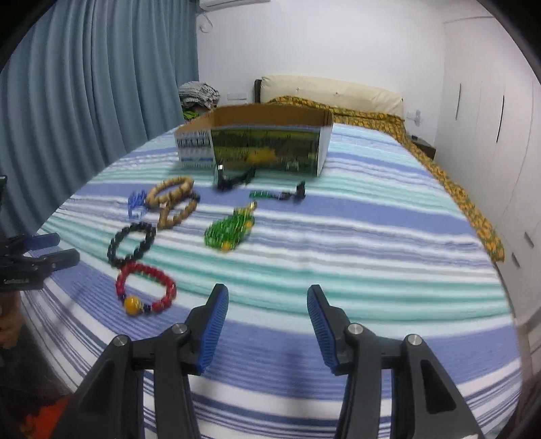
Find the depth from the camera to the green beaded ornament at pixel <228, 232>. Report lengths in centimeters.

Approx. 22cm.

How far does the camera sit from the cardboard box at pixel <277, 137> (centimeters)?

Approx. 30cm.

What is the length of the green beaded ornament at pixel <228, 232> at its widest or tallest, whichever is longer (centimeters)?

Approx. 6cm.

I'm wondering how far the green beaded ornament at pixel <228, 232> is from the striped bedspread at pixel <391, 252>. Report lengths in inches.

Approx. 7in.

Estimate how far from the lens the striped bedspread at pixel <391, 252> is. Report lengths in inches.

Approx. 8in.

